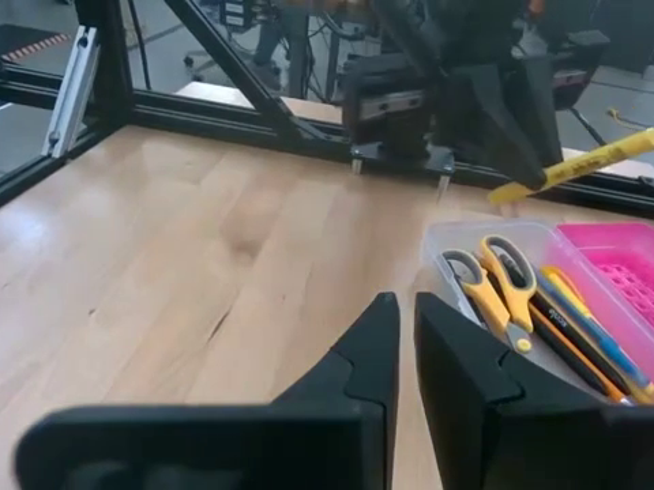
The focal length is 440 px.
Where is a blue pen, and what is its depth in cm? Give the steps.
Location: (593, 331)
Edge pixels: (537, 273), (653, 392)
Apparent size = √((653 - 537)² + (392 - 273)²) = 166 px
Physical size ≈ 12.3 cm
Distance from the camera = focal length × physical size / apparent size = 440 × 12.3 / 166 = 32.6 cm
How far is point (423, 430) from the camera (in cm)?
27.0
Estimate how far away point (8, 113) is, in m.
2.184
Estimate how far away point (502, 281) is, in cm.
36.5
